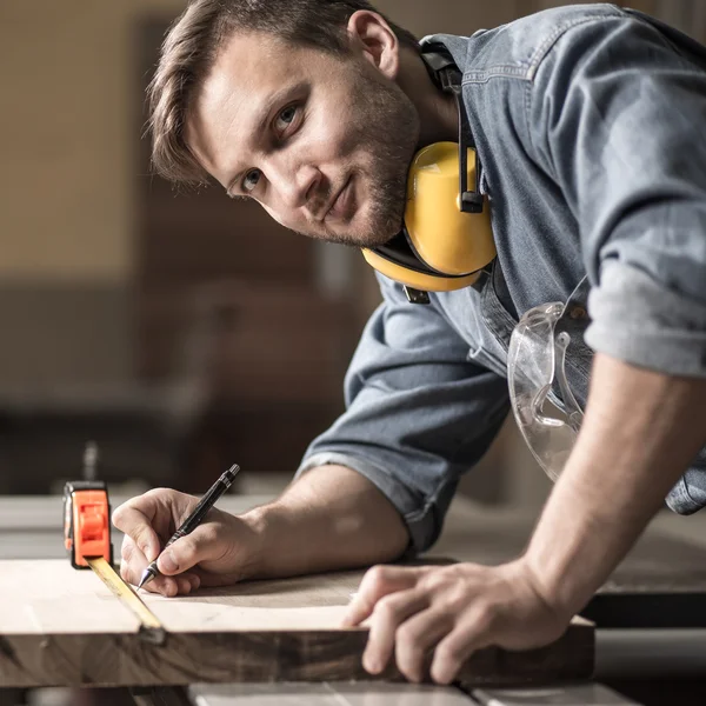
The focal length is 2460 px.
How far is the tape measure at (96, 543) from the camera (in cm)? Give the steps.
Edge pixels: (86, 443), (161, 644)
Physical span ≈ 18.0 cm
Span in the image = sqrt((161 - 86)^2 + (644 - 443)^2) = 215 px
Depth = focal length * physical span / span in the image = 2460 * 18.0 / 215 = 206.0 cm
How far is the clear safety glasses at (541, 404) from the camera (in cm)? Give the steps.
Edge pixels: (530, 308), (555, 482)
Physical span ≈ 14.7 cm
Span in the image = sqrt((555 - 530)^2 + (482 - 308)^2) = 176 px
Depth = focal length * physical span / span in the image = 2460 * 14.7 / 176 = 205.5 cm
